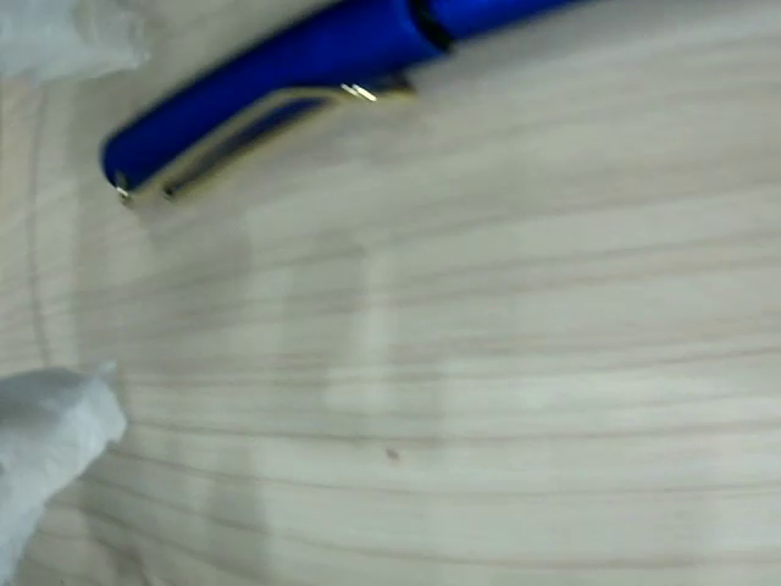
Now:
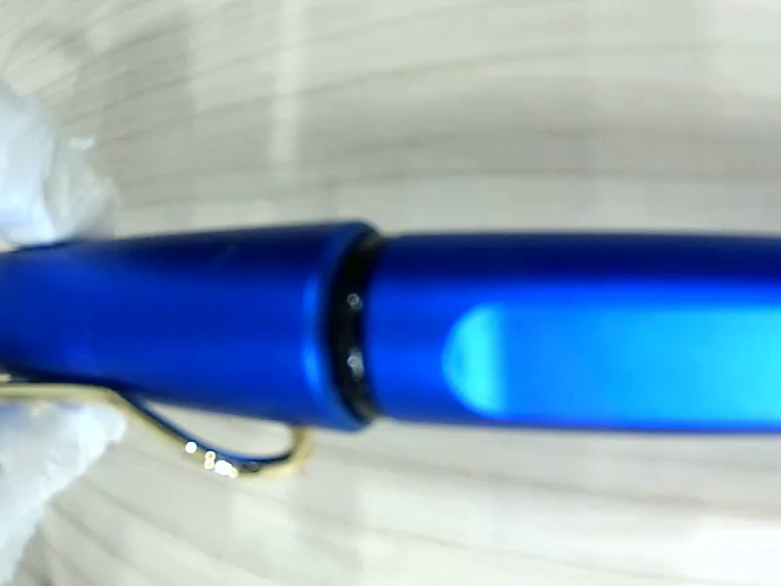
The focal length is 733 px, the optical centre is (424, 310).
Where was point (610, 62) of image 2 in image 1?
[544, 385]
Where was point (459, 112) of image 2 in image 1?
[423, 421]
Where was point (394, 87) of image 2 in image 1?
[365, 394]
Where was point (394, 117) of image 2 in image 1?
[371, 420]
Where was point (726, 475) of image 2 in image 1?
out of view
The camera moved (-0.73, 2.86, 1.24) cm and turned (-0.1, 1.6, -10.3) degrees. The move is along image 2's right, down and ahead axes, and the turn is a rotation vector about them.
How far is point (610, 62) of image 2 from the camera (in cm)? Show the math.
In image 1: (544, 385)
Lens distortion: too large to triangulate
Estimated depth ≈ 5.4 cm
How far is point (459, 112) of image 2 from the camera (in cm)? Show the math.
In image 1: (423, 421)
Lens distortion: small
Without the rotation = (423, 421) rotated by (0.1, -1.6, 10.3) degrees = (383, 416)
Shift in y = 416 − 112 = 304 px
Pixels from centre = 416 − 310 = 106 px
Depth = (focal length × move down − pixels from centre × move ahead) ÷ shift = (733 × 2.86 − 106 × 1.24) ÷ 304 = (2096.38 − 131.44) ÷ 304 = 1964.94 ÷ 304 = 6.5 cm
